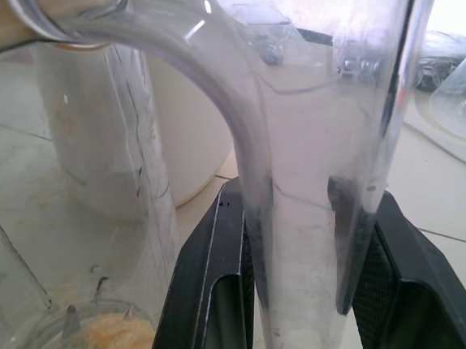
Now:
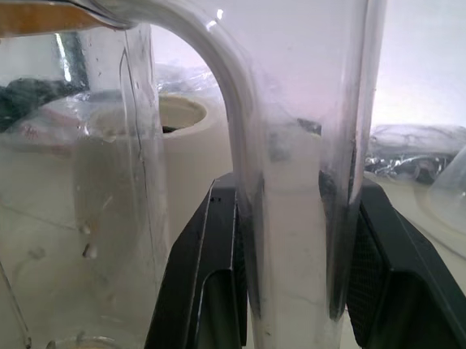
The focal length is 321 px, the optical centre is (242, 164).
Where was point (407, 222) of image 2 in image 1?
on the gripper
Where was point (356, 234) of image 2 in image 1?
on the gripper
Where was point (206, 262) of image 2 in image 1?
on the gripper
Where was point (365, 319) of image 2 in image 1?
on the gripper
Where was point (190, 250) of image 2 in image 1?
on the gripper
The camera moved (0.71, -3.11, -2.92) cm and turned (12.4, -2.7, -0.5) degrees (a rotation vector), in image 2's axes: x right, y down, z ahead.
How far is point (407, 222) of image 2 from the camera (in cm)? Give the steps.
In image 1: it moves with the camera, so can't triangulate
Depth by eye ~ 6.7 cm
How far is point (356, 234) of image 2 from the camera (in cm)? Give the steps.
In image 1: it moves with the camera, so can't triangulate
Depth by eye ~ 6.8 cm
